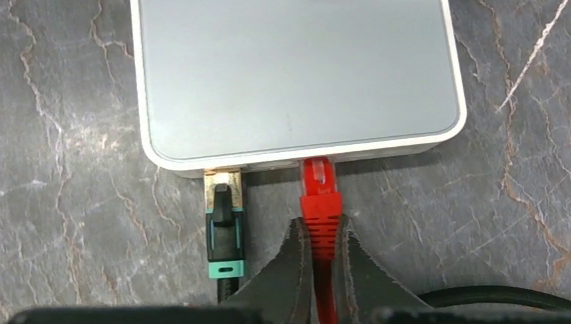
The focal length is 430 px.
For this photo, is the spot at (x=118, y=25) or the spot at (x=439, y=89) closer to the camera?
spot at (x=439, y=89)
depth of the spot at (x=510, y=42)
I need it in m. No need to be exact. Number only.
0.17
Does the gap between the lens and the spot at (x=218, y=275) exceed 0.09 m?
Yes
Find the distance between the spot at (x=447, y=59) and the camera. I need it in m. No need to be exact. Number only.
0.14
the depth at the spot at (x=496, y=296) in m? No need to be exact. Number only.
0.15
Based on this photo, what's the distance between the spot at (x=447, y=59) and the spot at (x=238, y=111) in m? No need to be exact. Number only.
0.07
